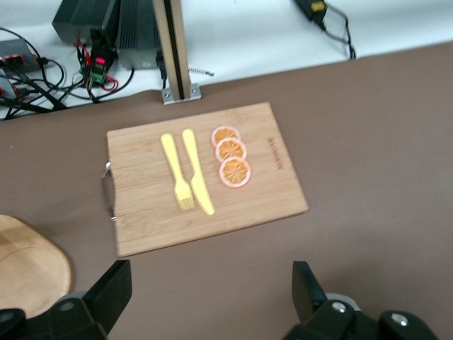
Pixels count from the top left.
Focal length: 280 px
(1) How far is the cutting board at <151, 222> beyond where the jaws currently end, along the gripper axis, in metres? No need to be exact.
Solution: Still 0.30m.
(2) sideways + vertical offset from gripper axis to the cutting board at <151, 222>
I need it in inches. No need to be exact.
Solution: It's 5in to the left and 2in down.
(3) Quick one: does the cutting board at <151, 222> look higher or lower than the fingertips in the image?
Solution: The cutting board at <151, 222> is higher in the image.
